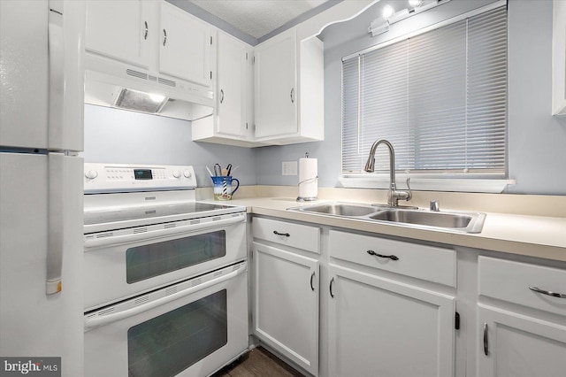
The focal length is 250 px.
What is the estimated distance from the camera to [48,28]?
670 mm

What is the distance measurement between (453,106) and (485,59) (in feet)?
0.88

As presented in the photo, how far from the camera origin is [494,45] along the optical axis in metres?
1.35

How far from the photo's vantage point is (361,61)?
1.88 m

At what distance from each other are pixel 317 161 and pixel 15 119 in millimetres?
1771

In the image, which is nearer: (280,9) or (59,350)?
(59,350)

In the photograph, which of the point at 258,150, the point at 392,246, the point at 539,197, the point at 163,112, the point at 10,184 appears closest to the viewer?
the point at 10,184

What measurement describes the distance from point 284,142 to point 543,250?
1800 millimetres

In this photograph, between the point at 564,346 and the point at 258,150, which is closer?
the point at 564,346

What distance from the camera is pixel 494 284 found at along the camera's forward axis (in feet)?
2.66

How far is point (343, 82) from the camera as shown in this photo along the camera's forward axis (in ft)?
6.51

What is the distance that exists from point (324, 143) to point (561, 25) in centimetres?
136

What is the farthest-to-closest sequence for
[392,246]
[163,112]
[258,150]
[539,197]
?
[258,150] → [163,112] → [539,197] → [392,246]

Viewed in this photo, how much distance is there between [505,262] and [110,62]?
1.91m

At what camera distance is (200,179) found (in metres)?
2.09

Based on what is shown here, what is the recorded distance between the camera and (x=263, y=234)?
158 centimetres

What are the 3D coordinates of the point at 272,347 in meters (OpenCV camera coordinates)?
(-0.06, 0.98, 1.56)

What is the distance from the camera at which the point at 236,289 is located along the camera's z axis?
1.52 m

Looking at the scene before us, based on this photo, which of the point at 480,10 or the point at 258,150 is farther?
the point at 258,150

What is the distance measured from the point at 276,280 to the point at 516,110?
157 centimetres

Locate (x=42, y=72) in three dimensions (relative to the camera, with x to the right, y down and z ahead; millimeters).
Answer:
(-631, -306, 665)

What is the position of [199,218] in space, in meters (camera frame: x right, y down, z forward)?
(-0.44, 0.16, 1.33)

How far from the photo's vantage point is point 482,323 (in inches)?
33.0
